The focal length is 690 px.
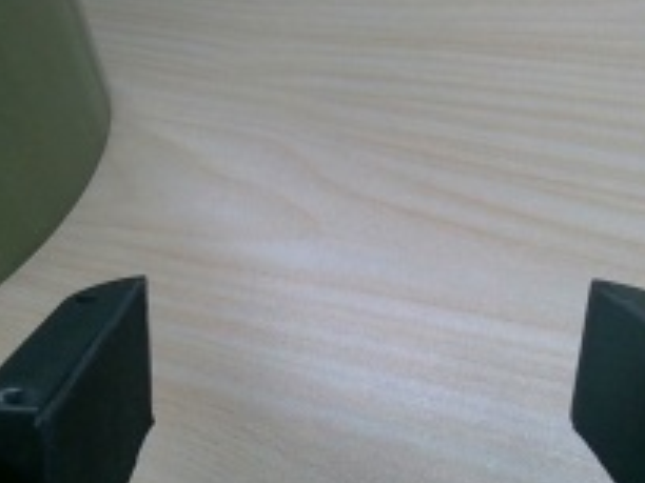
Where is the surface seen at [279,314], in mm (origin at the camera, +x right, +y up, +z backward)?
(-10, -17, -162)

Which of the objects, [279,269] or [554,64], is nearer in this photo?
[279,269]

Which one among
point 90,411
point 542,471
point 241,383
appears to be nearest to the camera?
point 90,411

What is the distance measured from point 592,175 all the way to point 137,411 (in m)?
0.13

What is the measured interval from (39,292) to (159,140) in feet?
0.20

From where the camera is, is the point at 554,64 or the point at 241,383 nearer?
the point at 241,383

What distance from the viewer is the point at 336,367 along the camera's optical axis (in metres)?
0.15

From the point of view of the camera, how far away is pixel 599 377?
95 mm

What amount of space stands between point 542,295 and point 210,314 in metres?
0.08

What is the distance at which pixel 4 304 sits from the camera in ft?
0.57

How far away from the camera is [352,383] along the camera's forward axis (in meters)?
0.15

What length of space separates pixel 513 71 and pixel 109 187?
12.4 centimetres

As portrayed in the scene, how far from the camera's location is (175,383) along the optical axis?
6.00 inches

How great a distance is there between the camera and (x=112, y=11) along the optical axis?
26.3cm

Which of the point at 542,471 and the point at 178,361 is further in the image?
the point at 178,361

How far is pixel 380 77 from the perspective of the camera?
21.5 centimetres

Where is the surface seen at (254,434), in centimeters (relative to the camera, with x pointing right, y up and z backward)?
(-1.4, -4.1, -14.2)

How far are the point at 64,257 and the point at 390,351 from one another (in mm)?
92

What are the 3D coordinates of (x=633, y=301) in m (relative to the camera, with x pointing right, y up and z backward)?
(0.041, -0.008, -0.091)

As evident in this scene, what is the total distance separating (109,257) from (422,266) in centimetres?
8.2

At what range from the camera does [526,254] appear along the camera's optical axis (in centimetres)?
16.4

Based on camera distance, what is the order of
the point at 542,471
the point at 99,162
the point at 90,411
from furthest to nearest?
1. the point at 99,162
2. the point at 542,471
3. the point at 90,411

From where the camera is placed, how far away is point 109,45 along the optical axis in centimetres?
24.7
